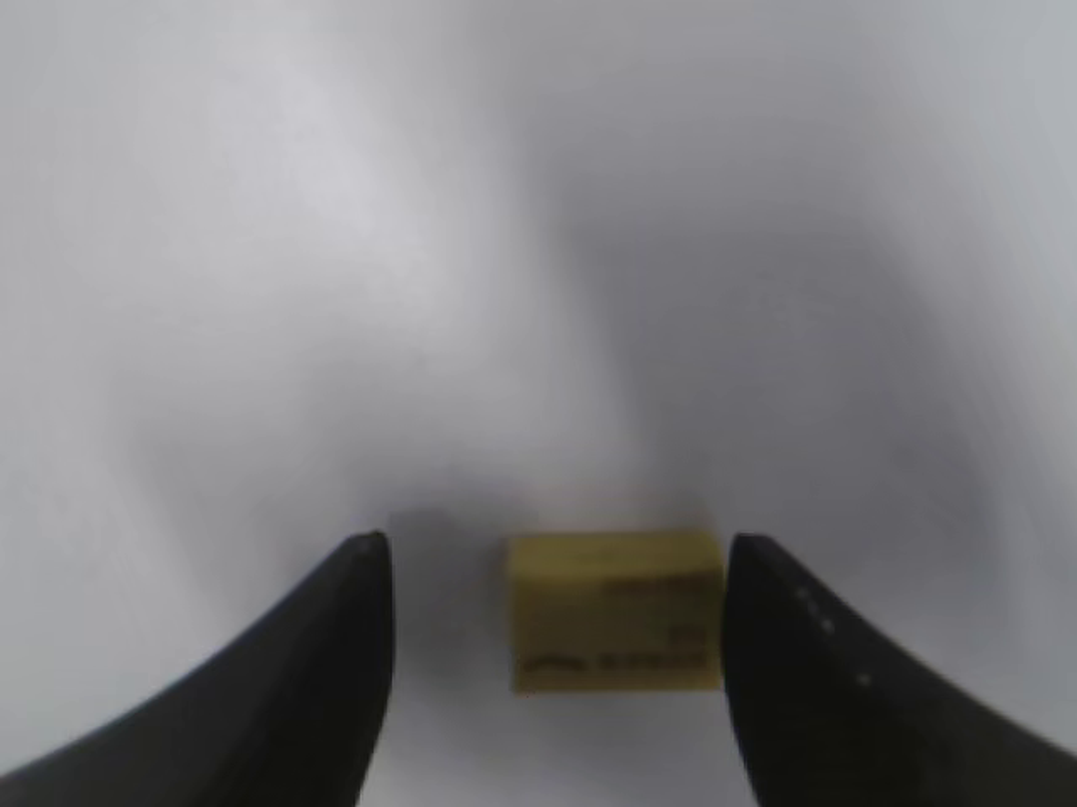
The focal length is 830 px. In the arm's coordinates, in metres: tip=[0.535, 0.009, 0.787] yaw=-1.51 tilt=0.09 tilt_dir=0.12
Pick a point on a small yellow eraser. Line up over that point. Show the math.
Small yellow eraser: at (610, 611)
Going straight down, the gripper lands at: (557, 602)
Error right in the picture ≈ 0.008 m
Error up in the picture ≈ -0.001 m
Picture right, in the arm's axes = (cos(yaw), sin(yaw)) = (cos(-1.51), sin(-1.51)) = (0.061, -0.998)
Picture up, in the arm's axes = (-sin(yaw), cos(yaw)) = (0.998, 0.061)
Move = error right × picture right + error up × picture up = 0.008 × (0.061, -0.998) + (-0.001) × (0.998, 0.061) = (-0.001, -0.008) m
Goal = tip + move = (0.535, 0.009) + (-0.001, -0.008) = (0.534, 0.001) m
Length of the move = √((-0.001)² + (-0.008)²) = 0.008 m
Lined up to begin with (within 0.02 m)? 0.008 < 0.02, so yes
